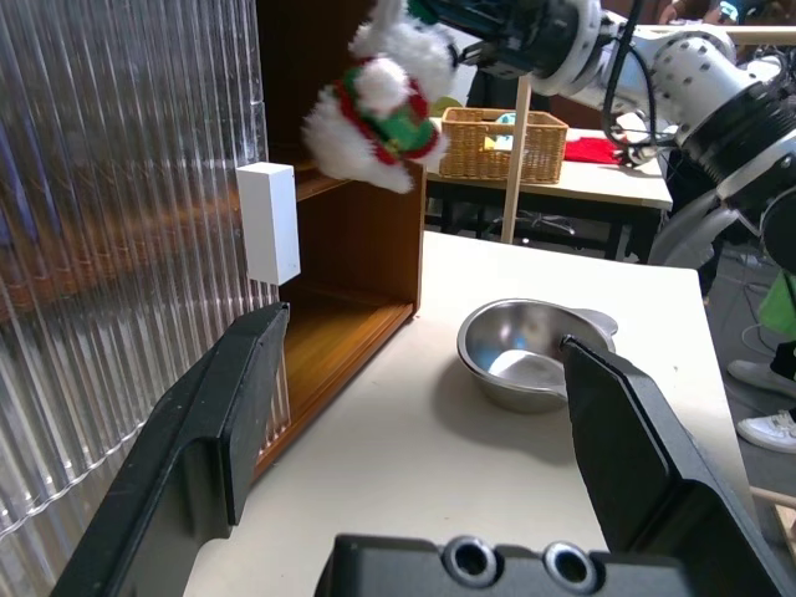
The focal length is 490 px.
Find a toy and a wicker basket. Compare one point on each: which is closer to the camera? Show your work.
Toy: at (368, 123), depth: about 29.3 cm
Wicker basket: at (468, 127), depth: about 94.0 cm
Depths: 29.3 < 94.0
Closer: toy
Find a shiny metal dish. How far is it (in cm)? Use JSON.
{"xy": [510, 341], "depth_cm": 43.7}
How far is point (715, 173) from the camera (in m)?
0.328
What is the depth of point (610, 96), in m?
0.333
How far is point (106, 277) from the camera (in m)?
0.173
